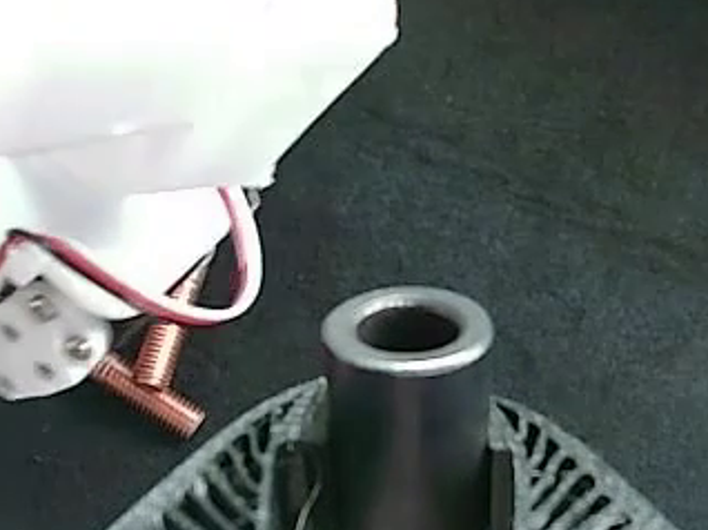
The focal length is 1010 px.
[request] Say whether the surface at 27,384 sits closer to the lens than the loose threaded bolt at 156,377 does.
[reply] Yes.
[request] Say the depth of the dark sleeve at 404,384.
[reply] ~0.113 meters.
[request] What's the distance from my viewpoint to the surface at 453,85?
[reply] ~0.349 meters.
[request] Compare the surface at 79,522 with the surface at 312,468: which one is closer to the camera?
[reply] The surface at 312,468.
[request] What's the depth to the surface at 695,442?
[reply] ~0.315 meters.
